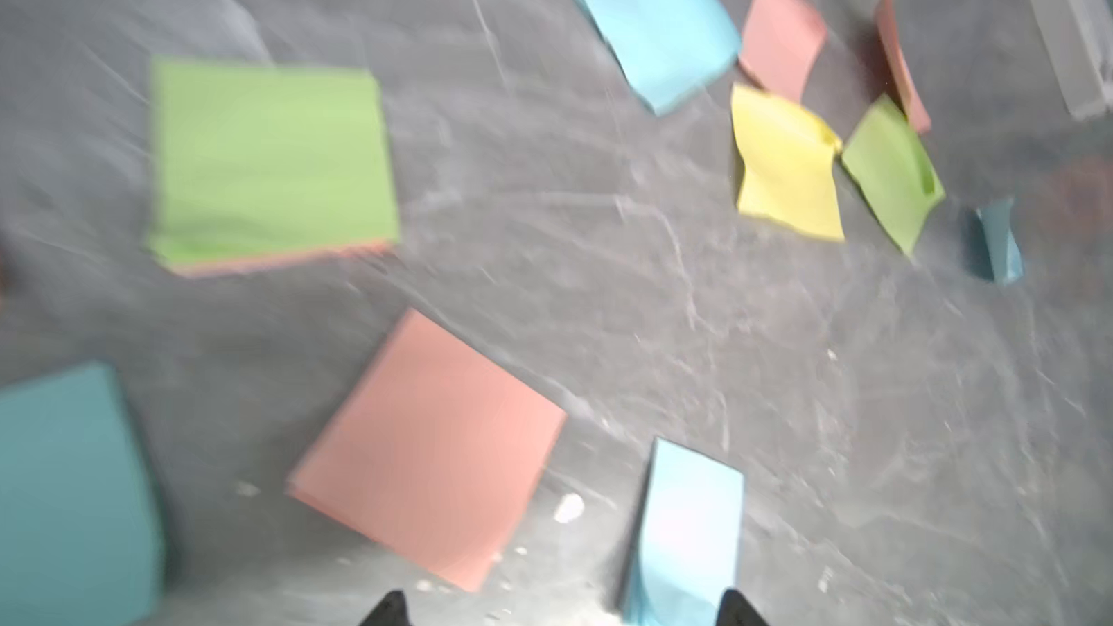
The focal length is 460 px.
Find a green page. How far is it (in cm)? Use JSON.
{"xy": [272, 161], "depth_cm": 18.2}
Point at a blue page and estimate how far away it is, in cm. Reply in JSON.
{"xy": [46, 545], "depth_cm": 13.8}
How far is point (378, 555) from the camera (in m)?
0.171
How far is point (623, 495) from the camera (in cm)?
20.9
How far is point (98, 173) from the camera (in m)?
0.163
